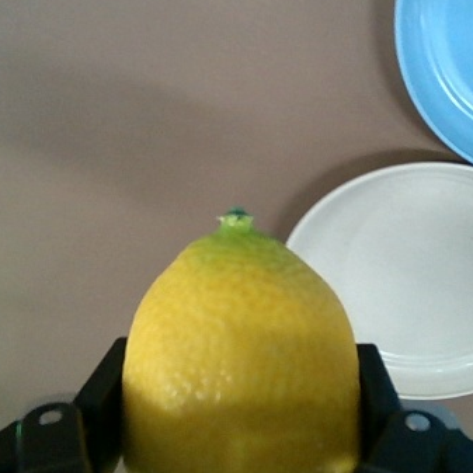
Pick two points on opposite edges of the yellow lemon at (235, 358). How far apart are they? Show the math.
Physical size ≈ 5.4 cm
Edges: (125, 358), (357, 358)
Size in the image = 357 − 125 = 232 px
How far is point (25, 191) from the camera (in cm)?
39.1
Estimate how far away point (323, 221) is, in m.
0.360
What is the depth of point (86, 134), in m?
0.365
